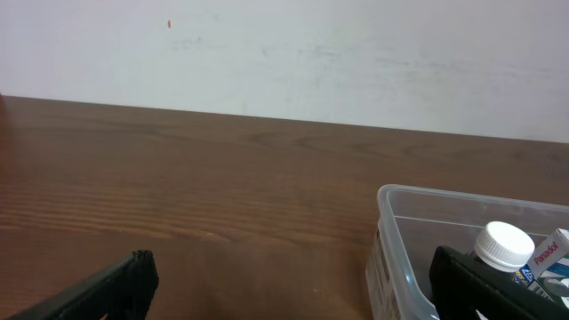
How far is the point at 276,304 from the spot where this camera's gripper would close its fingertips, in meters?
0.191

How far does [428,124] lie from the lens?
627 mm

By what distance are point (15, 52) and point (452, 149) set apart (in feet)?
2.836

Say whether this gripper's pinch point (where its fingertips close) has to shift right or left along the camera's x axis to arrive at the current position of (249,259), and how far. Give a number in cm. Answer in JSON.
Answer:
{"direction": "left", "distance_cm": 3.9}

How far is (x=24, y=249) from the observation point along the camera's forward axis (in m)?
0.282

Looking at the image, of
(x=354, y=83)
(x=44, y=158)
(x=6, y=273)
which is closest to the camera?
(x=6, y=273)

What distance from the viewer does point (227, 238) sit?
321 mm

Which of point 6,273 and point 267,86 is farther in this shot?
point 267,86

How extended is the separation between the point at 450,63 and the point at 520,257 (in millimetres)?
484

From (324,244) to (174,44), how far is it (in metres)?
0.453

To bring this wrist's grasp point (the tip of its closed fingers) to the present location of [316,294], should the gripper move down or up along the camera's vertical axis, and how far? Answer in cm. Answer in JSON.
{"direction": "down", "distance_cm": 9.3}

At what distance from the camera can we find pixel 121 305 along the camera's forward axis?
77mm

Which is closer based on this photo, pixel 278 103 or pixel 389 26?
pixel 389 26

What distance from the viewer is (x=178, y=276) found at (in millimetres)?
273

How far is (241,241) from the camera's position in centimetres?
31.9

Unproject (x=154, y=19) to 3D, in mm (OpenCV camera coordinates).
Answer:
(-240, -255, 515)

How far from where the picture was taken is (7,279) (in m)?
0.254

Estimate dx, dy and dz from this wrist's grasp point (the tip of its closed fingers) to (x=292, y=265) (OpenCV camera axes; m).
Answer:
(0.007, 0.075, 0.204)

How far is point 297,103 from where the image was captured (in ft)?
1.965

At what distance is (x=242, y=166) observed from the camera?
44.8 centimetres

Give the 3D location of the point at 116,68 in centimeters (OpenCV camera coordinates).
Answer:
(-33.4, -18.1, 55.8)

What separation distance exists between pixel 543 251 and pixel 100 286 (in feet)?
1.144

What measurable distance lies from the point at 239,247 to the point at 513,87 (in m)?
0.632

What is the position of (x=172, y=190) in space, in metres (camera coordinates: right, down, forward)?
(-0.153, 0.040, 0.383)

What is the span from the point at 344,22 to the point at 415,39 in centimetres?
13.9

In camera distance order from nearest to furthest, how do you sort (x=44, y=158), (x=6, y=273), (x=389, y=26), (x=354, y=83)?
(x=6, y=273) → (x=44, y=158) → (x=389, y=26) → (x=354, y=83)
